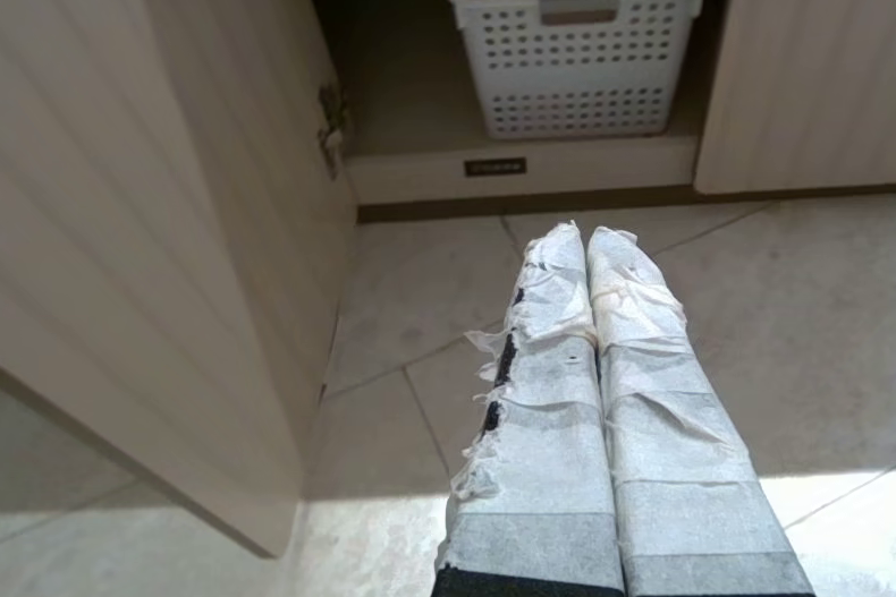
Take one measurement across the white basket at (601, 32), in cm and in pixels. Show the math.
Real size ≈ 24.0 cm
Edges: (468, 57), (697, 15)
Size in the image = √((697 − 468)² + (57 − 15)²) = 233 px
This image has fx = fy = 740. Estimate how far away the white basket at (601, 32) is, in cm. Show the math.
Distance = focal length × real size / size in the image = 740 × 24.0 / 233 = 76.2 cm
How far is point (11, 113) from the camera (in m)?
0.363
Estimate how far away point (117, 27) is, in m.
0.436
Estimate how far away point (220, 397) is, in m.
0.566
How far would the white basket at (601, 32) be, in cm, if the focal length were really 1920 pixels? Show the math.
Distance = focal length × real size / size in the image = 1920 × 24.0 / 233 = 197.8 cm
